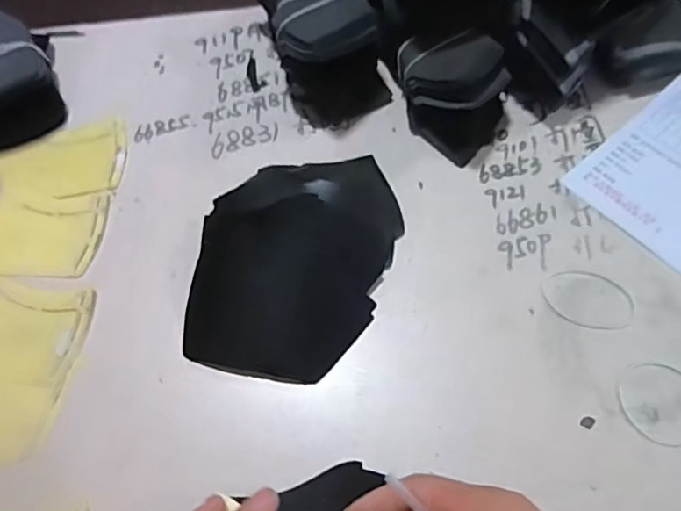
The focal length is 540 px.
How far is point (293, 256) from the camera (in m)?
0.382
